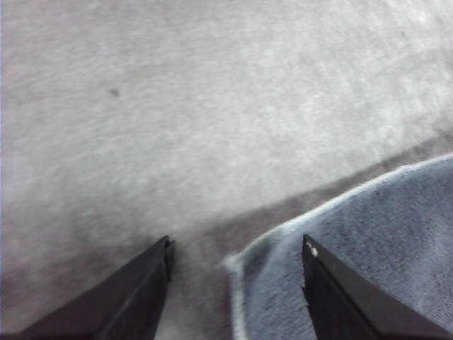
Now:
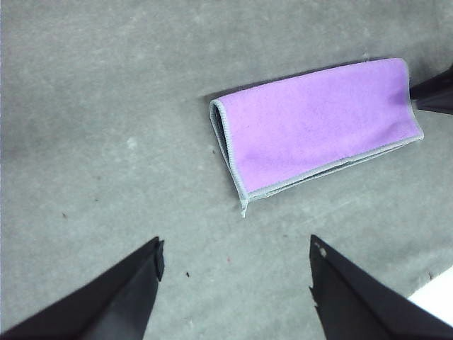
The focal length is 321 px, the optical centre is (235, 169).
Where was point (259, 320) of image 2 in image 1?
out of view
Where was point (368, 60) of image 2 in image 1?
out of view
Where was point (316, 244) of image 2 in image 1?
on the gripper
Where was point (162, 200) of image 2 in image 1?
out of view
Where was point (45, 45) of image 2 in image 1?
out of view
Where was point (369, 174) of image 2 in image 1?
out of view
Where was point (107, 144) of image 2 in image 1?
out of view
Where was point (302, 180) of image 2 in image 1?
out of view
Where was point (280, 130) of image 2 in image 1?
out of view
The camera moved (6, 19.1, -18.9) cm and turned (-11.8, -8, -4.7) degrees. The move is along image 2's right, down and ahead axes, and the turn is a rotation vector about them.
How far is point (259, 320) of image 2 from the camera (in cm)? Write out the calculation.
Match in image 1: out of view, so can't triangulate
Depth by eye: about 34.3 cm
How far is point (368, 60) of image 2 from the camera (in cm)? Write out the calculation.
Match in image 1: out of view, so can't triangulate
Depth by eye: about 40.7 cm
